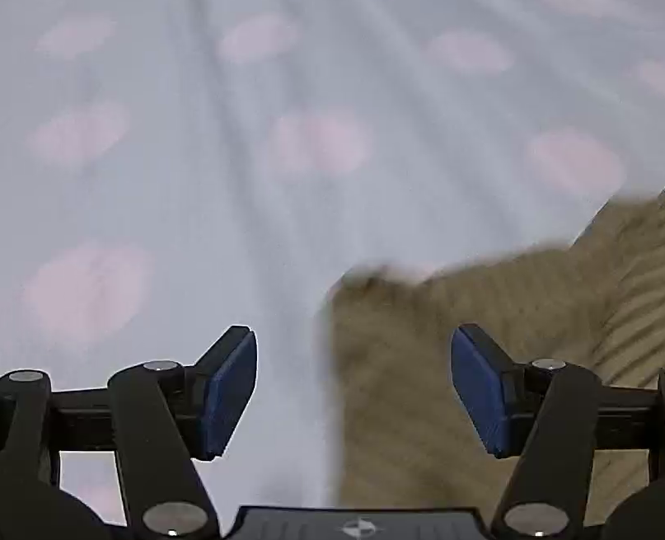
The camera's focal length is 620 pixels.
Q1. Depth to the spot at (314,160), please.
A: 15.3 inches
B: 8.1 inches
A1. A: 15.3 inches

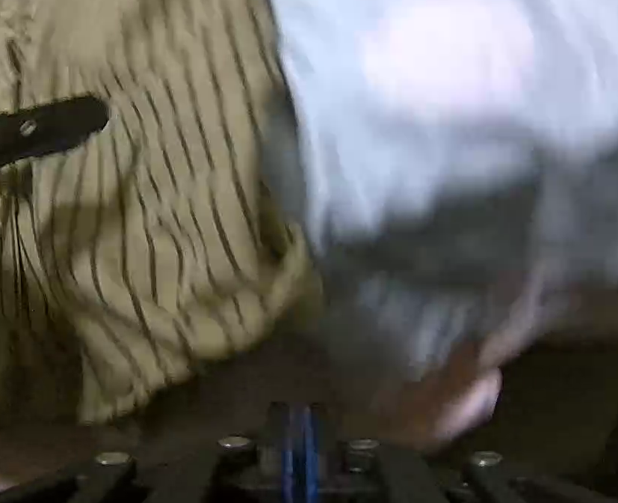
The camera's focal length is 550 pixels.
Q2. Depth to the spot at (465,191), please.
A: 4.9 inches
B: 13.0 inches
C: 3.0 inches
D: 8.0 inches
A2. D: 8.0 inches

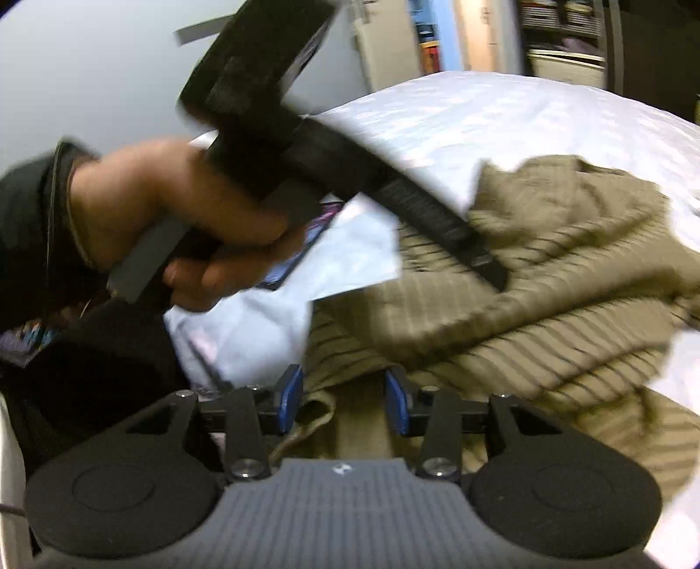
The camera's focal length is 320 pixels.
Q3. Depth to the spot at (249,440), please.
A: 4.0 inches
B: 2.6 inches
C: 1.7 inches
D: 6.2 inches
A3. B: 2.6 inches

